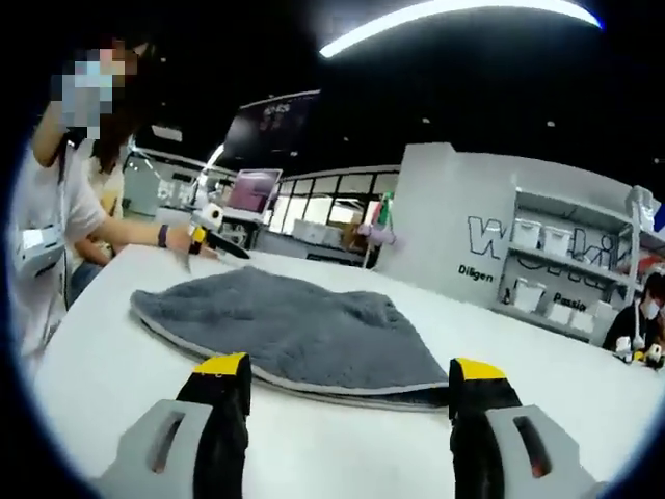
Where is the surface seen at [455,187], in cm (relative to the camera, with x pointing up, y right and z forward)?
(96.6, 144.8, 255.0)

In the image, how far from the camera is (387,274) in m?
2.94

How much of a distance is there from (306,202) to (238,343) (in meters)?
5.75

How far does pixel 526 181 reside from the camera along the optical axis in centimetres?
192.2

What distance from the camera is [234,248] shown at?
20.48 inches

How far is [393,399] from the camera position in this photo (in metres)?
0.16

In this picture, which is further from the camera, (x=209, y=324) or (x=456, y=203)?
(x=456, y=203)

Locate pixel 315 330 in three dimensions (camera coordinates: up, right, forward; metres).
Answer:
(-0.083, -0.037, 0.250)

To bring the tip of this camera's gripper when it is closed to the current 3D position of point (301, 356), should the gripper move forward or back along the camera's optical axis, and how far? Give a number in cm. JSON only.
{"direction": "forward", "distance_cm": 6.2}

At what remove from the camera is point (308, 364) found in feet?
0.59

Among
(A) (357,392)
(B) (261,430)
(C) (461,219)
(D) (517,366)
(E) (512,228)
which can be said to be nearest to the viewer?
(B) (261,430)

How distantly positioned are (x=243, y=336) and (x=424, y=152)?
129.46 inches

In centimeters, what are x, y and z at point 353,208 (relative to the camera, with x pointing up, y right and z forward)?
(108.3, 15.6, 449.5)

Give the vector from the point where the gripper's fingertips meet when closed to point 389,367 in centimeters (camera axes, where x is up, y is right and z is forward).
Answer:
(-5.3, 3.2, 7.3)

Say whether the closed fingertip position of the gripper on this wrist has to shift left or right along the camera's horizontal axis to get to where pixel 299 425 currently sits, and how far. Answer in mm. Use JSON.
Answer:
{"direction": "left", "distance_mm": 43}

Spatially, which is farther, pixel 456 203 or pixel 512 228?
pixel 456 203

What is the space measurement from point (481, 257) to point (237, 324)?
273.5 centimetres

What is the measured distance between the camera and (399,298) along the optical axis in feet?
2.17

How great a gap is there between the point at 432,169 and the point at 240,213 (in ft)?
8.67

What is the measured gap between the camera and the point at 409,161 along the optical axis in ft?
9.55

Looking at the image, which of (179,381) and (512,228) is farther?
(512,228)

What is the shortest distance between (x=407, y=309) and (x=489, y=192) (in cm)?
258.1

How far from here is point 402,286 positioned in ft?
3.14

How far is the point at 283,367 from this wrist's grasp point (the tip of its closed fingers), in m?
0.08

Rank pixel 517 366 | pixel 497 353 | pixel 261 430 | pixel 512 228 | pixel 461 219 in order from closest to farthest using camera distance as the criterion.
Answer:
pixel 261 430
pixel 517 366
pixel 497 353
pixel 512 228
pixel 461 219

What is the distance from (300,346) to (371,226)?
2.43 m

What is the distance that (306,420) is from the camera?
4.86 inches
